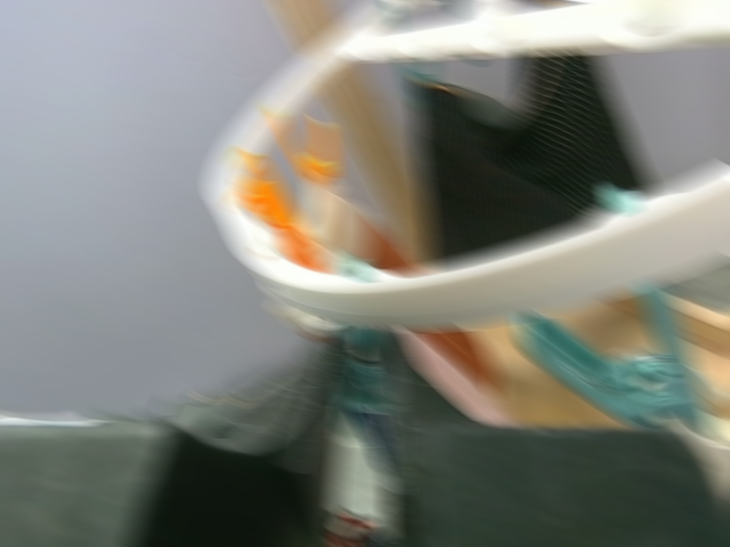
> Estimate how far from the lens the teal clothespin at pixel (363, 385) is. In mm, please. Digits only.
144
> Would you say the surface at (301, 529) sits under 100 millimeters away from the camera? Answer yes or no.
Yes.
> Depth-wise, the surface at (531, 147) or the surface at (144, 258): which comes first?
surface at (531, 147)
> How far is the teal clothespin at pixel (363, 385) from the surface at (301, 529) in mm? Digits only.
73
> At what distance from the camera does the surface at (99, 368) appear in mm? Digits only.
744
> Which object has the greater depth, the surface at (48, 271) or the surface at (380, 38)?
surface at (48, 271)
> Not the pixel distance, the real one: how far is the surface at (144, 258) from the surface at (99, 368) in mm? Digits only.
217
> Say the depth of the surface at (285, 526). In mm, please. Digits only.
64
